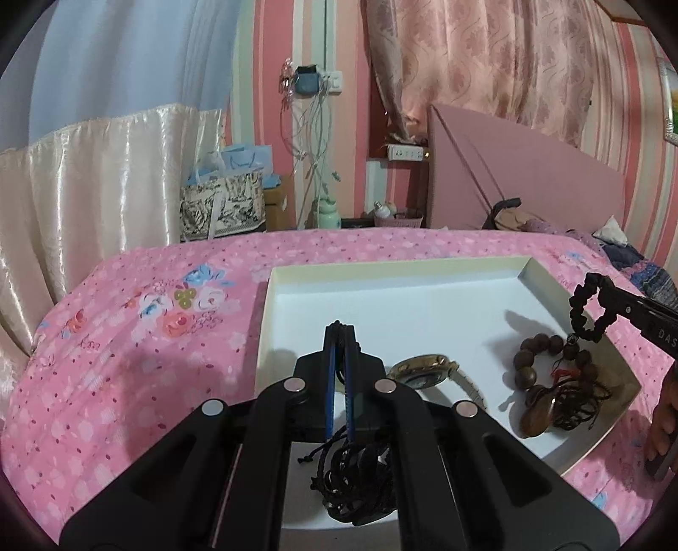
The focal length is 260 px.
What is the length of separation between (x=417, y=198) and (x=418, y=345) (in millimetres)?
959

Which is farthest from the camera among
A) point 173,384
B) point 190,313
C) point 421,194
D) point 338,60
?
point 421,194

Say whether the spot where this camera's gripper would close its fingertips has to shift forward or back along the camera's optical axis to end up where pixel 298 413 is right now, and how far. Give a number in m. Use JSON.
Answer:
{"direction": "back", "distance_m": 0.061}

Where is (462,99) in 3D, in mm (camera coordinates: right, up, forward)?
(528, 724, 852)

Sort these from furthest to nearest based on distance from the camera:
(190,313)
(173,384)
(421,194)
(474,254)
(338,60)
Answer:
1. (421,194)
2. (338,60)
3. (474,254)
4. (190,313)
5. (173,384)

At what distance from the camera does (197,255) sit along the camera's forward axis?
0.326m

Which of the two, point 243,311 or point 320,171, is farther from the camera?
point 320,171

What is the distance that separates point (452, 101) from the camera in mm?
856

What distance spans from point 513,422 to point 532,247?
13.22 inches

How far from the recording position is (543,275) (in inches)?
10.25

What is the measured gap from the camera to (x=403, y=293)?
0.270 metres

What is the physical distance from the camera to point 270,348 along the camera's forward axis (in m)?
0.196

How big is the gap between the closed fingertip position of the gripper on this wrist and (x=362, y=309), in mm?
120

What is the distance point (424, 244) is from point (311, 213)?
75.9 centimetres

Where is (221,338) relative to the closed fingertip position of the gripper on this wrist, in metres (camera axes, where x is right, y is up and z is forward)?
(-0.102, -0.025, 0.079)

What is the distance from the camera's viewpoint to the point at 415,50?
2.317 ft

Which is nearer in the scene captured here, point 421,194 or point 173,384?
point 173,384

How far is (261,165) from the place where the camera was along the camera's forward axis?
0.874 m

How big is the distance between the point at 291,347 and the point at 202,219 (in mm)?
483

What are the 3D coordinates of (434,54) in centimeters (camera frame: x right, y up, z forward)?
(37.1, 83.0, 70.4)

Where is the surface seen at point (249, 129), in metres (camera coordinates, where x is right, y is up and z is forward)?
(-0.338, 0.534, 0.861)

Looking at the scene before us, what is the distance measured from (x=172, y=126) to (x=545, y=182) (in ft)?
4.888

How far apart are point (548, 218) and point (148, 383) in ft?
5.164

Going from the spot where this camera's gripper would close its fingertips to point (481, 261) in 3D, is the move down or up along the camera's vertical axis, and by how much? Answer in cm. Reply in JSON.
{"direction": "up", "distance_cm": 4.4}

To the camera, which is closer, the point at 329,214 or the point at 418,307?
the point at 418,307

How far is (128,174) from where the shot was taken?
0.345 m

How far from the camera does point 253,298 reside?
25.8cm
